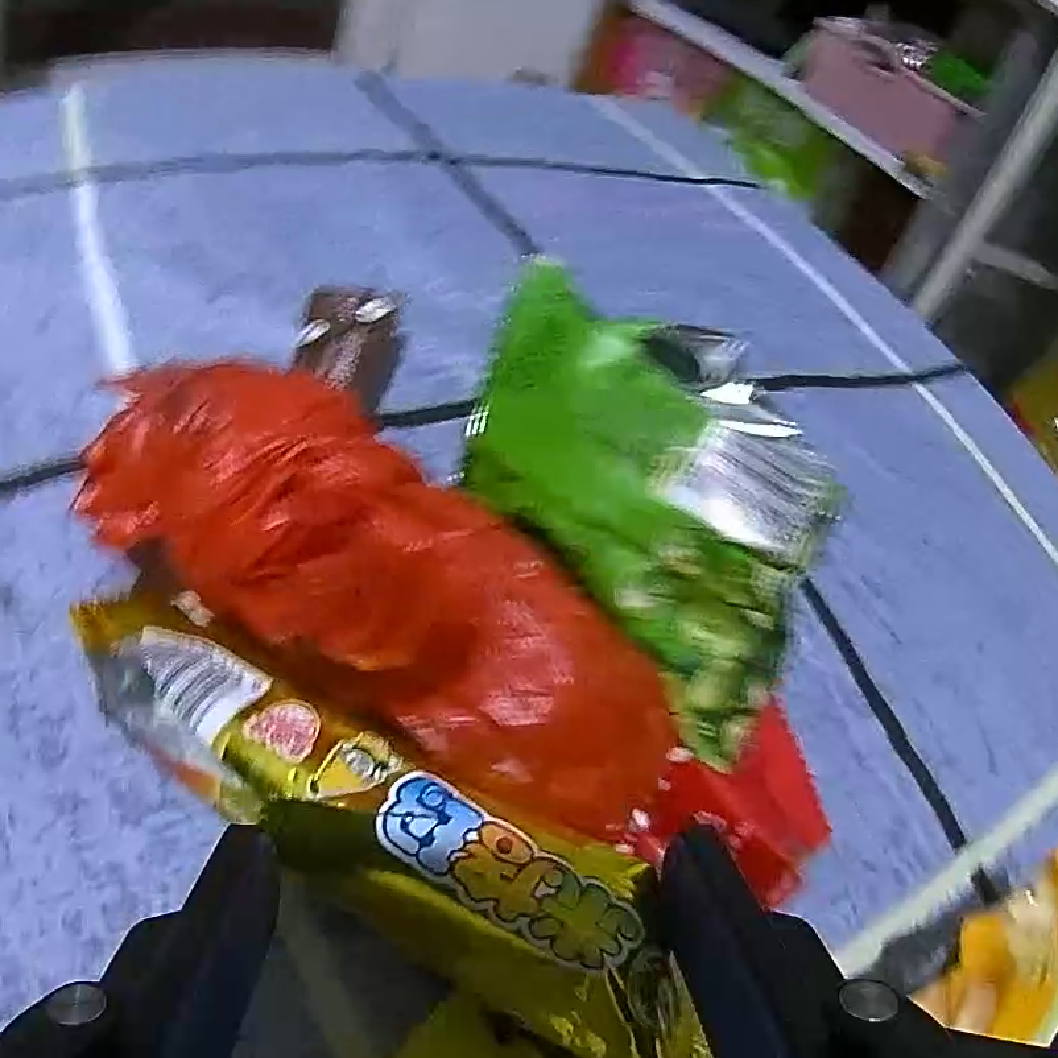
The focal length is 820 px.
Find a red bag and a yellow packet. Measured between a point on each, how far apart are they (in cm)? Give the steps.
Red bag: at (399, 598), depth ≈ 11.6 cm
Yellow packet: at (523, 913), depth ≈ 10.3 cm
Difference in the image plane ≈ 4.5 cm
Depth difference = 11.6 - 10.3 = 1.3 cm
Distance = √(difference in the image plane² + depth difference²) = √(4.5² + 1.3²) = 4.7 cm
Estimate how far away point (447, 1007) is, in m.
0.116
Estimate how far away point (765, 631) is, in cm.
12.9
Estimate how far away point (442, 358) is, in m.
0.222
